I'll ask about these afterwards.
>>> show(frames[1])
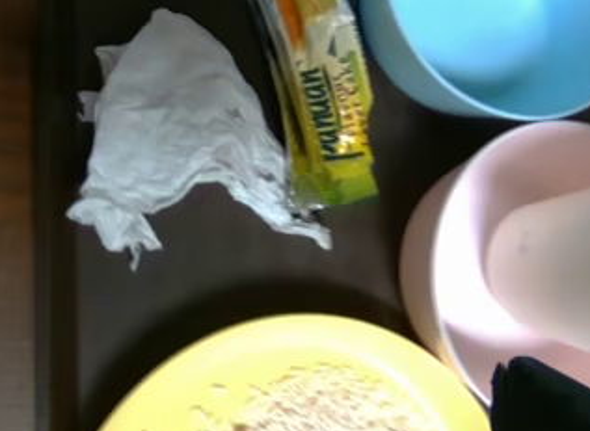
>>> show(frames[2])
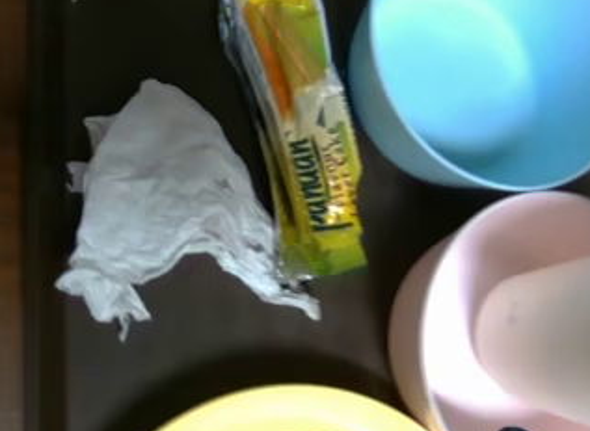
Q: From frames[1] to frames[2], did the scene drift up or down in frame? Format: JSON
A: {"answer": "down"}
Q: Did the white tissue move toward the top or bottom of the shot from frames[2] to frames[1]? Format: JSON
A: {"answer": "top"}
